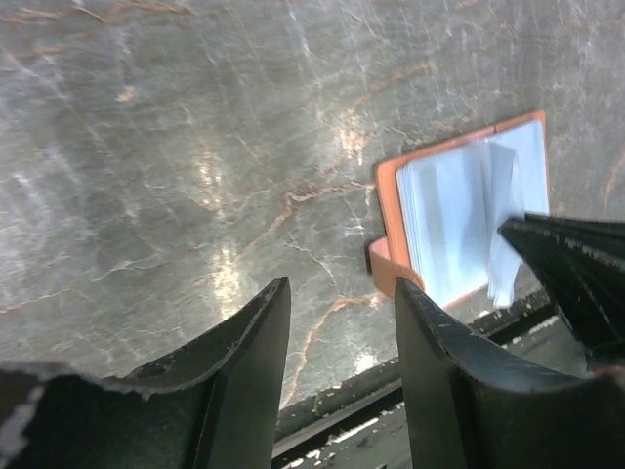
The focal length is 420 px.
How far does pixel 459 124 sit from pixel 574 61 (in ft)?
0.451

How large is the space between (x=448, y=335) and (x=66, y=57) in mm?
154

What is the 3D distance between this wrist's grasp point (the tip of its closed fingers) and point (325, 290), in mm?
77

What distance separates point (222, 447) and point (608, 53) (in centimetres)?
41.1

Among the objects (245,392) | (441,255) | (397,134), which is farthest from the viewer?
(441,255)

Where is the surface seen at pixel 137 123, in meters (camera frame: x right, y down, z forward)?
(-0.066, -0.042, 0.167)

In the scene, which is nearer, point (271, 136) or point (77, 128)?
point (77, 128)

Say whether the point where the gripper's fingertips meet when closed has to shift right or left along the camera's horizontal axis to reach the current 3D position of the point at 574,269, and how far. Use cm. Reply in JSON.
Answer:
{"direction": "right", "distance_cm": 12.2}

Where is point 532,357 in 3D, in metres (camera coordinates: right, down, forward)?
(0.191, 0.106, 0.350)

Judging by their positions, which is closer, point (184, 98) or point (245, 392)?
point (245, 392)

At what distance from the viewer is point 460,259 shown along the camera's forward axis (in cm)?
26.3

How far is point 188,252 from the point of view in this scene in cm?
18.5

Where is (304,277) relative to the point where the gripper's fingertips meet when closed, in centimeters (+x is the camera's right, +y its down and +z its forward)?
(-1.4, 0.3, 6.8)

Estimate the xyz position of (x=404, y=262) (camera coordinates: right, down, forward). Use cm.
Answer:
(5.4, 1.6, 24.4)

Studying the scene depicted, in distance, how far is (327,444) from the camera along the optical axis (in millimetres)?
246

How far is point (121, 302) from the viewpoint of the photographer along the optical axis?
175 mm

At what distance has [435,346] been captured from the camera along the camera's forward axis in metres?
0.086

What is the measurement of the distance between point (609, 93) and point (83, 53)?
1.267ft

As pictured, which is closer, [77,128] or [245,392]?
[245,392]

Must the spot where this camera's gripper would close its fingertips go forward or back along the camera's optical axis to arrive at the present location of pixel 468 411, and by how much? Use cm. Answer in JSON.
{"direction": "back", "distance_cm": 9.0}

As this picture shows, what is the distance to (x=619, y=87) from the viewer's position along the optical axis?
13.65 inches

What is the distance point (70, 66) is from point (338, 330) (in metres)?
0.170

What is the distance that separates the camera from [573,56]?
0.993 ft

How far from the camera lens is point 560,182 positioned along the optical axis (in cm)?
32.3

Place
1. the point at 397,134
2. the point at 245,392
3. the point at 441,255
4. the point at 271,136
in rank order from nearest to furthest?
the point at 245,392, the point at 271,136, the point at 397,134, the point at 441,255

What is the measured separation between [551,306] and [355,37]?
0.979ft

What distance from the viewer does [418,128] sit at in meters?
0.237
